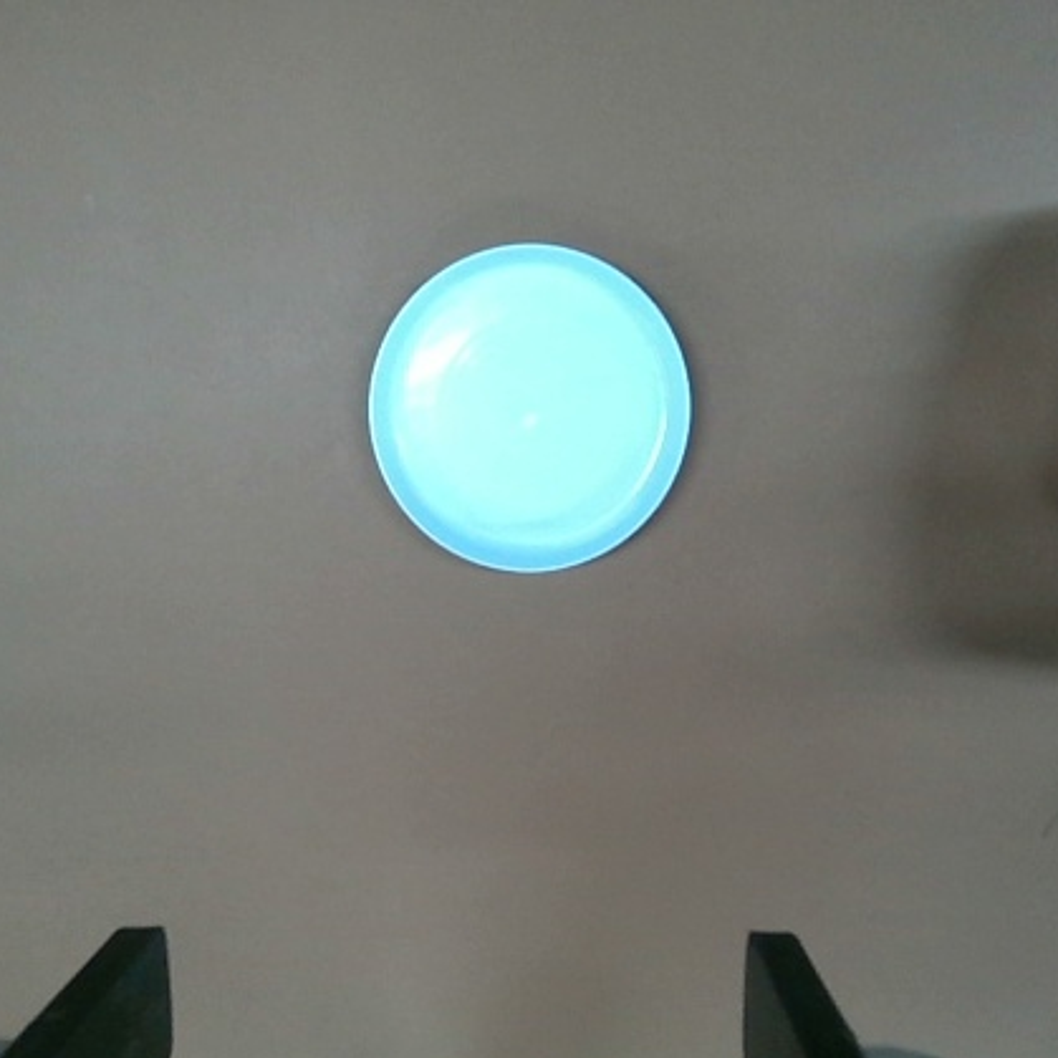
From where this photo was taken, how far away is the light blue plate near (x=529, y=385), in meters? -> 0.575
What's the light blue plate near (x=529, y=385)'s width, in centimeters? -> 18.7
